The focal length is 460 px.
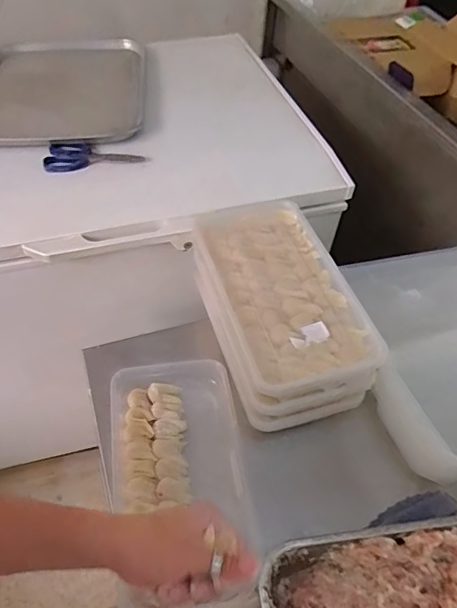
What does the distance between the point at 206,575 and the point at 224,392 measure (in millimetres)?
319

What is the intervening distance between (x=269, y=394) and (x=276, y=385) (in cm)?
1.8

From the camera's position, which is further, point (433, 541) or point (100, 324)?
point (100, 324)

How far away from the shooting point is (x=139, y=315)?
3.011ft

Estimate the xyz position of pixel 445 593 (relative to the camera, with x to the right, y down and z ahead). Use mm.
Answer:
(229, 309, 484)

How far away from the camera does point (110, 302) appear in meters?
0.88

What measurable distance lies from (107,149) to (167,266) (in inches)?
10.65

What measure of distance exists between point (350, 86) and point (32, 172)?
820 mm

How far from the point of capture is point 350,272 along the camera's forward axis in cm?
80.2

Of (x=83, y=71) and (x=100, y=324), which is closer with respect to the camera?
(x=100, y=324)

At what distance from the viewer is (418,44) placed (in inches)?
52.56

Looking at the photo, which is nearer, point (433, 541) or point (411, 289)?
point (433, 541)

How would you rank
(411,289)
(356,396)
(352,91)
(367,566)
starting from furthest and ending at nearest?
(352,91)
(411,289)
(356,396)
(367,566)

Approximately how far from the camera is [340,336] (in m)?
0.59

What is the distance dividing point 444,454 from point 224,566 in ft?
1.09

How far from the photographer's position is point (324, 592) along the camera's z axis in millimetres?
496

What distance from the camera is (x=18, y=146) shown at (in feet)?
2.85

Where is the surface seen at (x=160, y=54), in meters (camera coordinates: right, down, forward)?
(-0.186, -0.664, 1.254)

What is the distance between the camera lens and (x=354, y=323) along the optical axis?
609mm

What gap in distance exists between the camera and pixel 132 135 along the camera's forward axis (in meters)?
0.92

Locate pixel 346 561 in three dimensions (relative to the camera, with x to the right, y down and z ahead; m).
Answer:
(0.134, 0.295, 0.513)

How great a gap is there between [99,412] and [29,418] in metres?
0.58

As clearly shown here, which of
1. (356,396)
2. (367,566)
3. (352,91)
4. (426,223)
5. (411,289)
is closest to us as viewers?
(367,566)
